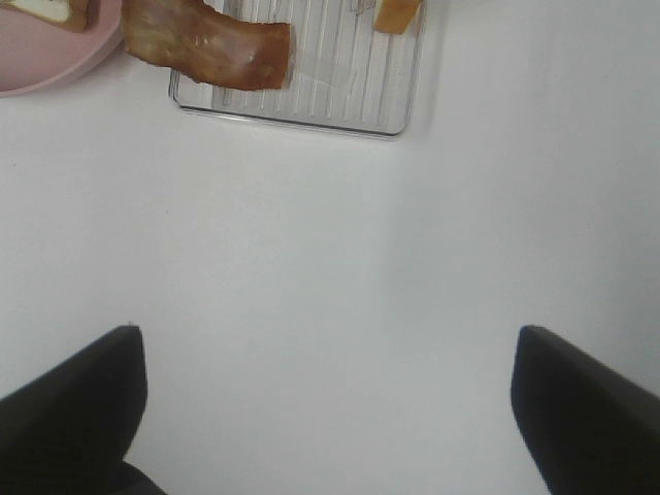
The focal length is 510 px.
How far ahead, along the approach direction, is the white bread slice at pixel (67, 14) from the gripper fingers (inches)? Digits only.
9.4
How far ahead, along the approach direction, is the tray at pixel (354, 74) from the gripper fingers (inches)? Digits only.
9.3
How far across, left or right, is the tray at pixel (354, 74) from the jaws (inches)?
right: 0.8
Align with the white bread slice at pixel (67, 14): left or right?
left
